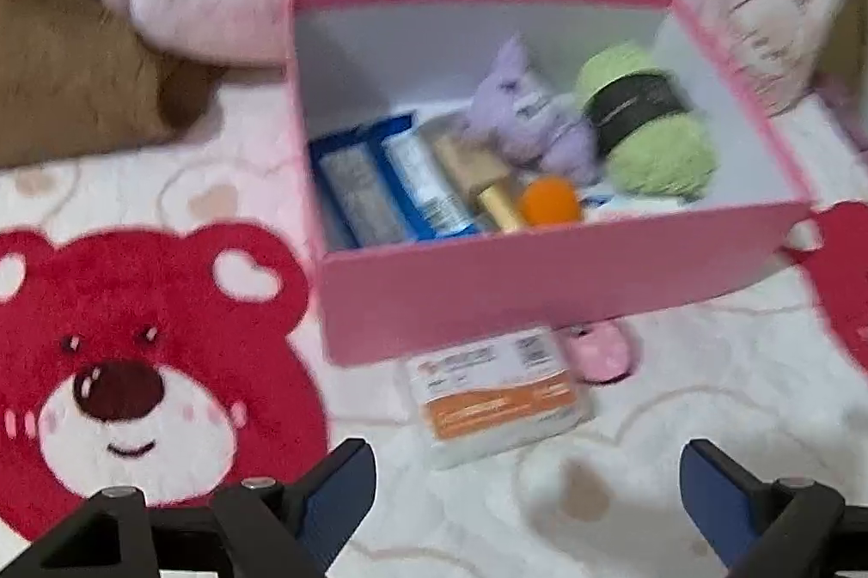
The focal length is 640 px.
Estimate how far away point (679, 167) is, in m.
0.424
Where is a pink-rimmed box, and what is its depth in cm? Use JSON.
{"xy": [369, 51], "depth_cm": 40.3}
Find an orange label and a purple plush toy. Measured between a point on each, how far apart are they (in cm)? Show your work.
Orange label: at (469, 412), depth: about 31.7 cm
Purple plush toy: at (516, 113), depth: about 40.8 cm
Offset across the image: about 17.9 cm
Depth offset = 40.8 - 31.7 = 9.1 cm
Distance = sqrt(offset across the image^2 + depth offset^2) = sqrt(17.9^2 + 9.1^2) = 20.1 cm
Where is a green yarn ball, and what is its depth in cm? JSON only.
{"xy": [669, 156], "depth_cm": 41.8}
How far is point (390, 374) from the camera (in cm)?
35.0
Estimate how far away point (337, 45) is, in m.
0.388
